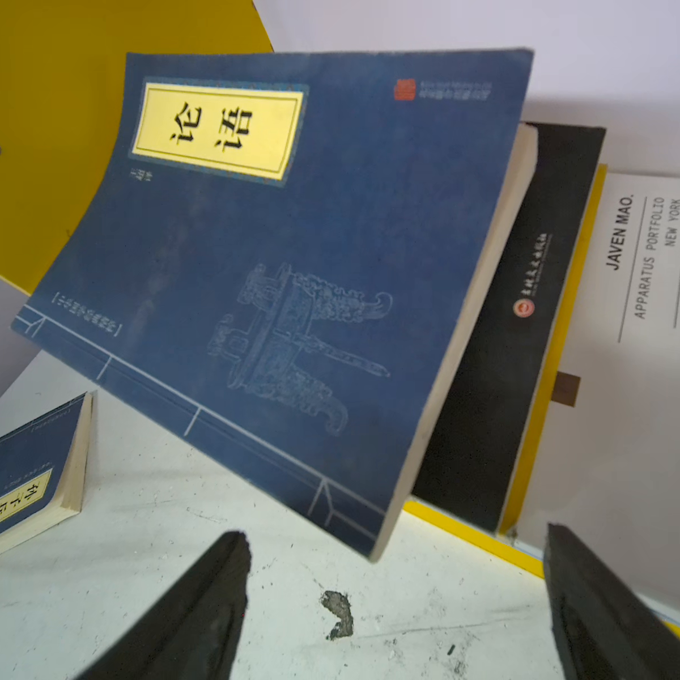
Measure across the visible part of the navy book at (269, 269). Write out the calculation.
Actual span ~ 13.4 cm
Endpoints: (194, 446), (363, 54)
Span in pixels = sqrt((363 - 194)**2 + (446 - 54)**2) = 427 px
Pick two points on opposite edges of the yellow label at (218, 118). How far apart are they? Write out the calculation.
Actual span ~ 3.2 cm
Endpoints: (209, 168), (224, 87)
Span in pixels = sqrt((224 - 209)**2 + (168 - 87)**2) = 82 px
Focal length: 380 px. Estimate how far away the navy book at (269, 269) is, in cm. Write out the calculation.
Distance = focal length * actual span / span in pixels = 380 * 13.4 / 427 = 11.9 cm
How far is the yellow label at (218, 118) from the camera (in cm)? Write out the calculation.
Distance = focal length * actual span / span in pixels = 380 * 3.2 / 82 = 14.8 cm
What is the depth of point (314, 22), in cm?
27.1
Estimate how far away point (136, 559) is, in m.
0.337
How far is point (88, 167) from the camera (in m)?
0.176
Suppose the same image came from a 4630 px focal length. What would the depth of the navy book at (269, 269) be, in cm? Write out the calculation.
Distance = focal length * actual span / span in pixels = 4630 * 13.4 / 427 = 145.3 cm
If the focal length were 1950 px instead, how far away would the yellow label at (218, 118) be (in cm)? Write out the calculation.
Distance = focal length * actual span / span in pixels = 1950 * 3.2 / 82 = 76.1 cm
